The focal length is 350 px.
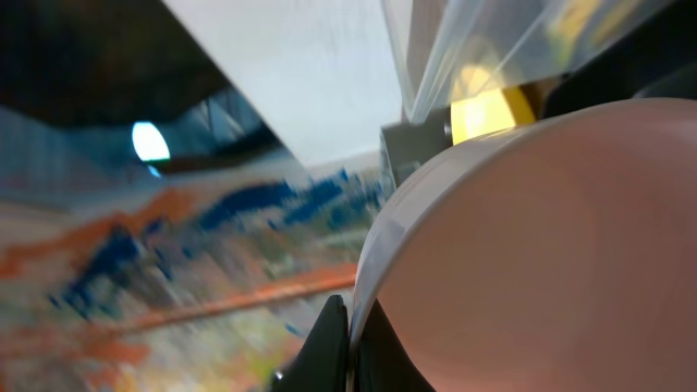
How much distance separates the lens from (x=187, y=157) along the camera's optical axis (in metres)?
1.318

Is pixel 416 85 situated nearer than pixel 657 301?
No

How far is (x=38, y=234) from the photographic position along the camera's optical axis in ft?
4.390

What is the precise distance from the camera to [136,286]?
1.274 meters

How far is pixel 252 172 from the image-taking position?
1.289 metres

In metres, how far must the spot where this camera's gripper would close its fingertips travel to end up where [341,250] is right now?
1.132

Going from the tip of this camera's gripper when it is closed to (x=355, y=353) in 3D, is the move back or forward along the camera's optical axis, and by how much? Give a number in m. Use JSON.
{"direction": "back", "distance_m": 0.025}

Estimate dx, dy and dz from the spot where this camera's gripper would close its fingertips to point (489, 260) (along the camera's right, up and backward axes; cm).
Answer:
(5.3, 1.1, -3.3)

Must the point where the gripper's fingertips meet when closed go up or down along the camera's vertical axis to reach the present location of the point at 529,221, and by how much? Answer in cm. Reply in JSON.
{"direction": "up", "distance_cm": 2.5}

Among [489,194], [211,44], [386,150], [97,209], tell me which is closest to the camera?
[489,194]

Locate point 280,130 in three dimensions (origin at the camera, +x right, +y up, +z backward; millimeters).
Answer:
(-174, 173, -949)

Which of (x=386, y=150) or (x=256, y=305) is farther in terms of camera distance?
(x=256, y=305)

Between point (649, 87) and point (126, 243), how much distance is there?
149.8cm

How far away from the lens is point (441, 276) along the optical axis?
127 millimetres

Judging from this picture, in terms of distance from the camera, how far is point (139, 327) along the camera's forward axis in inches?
49.39

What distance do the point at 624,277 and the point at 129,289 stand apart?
4.872 ft

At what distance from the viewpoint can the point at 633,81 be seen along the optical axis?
156 millimetres

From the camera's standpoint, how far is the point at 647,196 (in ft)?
0.371

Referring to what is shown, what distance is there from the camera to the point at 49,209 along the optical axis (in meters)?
1.345

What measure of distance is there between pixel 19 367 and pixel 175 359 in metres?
0.598

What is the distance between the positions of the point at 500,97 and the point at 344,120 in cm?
68.6

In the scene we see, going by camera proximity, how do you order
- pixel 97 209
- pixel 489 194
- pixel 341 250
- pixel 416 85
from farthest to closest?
pixel 97 209, pixel 341 250, pixel 416 85, pixel 489 194

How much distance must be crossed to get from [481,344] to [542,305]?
0.028 metres

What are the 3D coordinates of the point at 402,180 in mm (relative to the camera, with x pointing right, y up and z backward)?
(84, 21, -523)

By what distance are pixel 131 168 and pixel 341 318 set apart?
149.9cm

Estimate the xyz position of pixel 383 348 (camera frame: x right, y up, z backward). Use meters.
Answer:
(0.007, -0.030, -0.067)

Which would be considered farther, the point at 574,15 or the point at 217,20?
the point at 217,20
